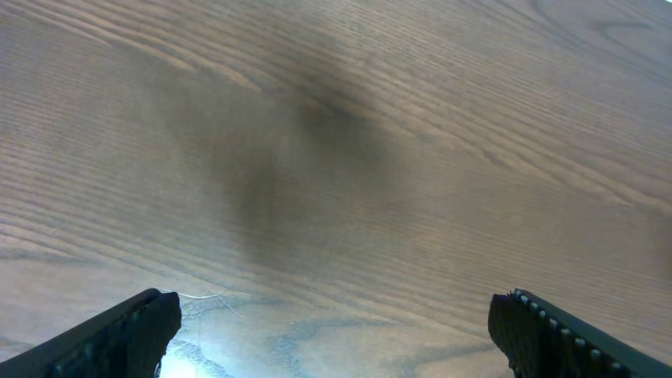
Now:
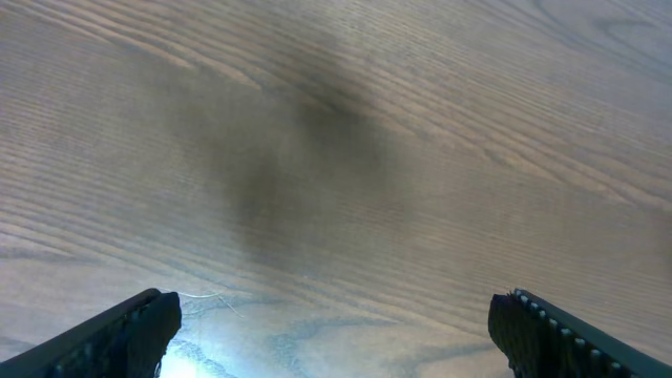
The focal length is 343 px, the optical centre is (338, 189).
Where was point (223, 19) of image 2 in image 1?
[222, 21]
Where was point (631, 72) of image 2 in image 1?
[629, 74]
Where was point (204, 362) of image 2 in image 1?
[203, 363]
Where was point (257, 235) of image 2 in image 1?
[257, 236]
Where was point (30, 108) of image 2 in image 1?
[31, 110]
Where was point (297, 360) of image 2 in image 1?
[297, 361]
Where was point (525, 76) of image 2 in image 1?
[523, 77]
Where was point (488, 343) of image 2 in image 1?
[488, 344]
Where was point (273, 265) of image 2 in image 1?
[273, 266]
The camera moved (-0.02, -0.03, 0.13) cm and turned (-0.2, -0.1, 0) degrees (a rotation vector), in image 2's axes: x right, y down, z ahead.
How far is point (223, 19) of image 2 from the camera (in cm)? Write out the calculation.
Same point in image 1: (222, 21)
Lens distortion: small
Corrected for the turn = (222, 21) rotated by (0.2, 0.1, 0) degrees = (222, 20)
Disparity in x = 222 - 223 = -1 px, too small to triangulate
Estimated depth: about 33.3 cm
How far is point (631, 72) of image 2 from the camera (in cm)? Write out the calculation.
Same point in image 1: (629, 74)
Lens distortion: small
Corrected for the turn = (629, 74) rotated by (0.2, 0.1, 0) degrees = (630, 72)
Disparity in x = 630 - 631 = -1 px, too small to triangulate
Estimated depth: about 45.2 cm
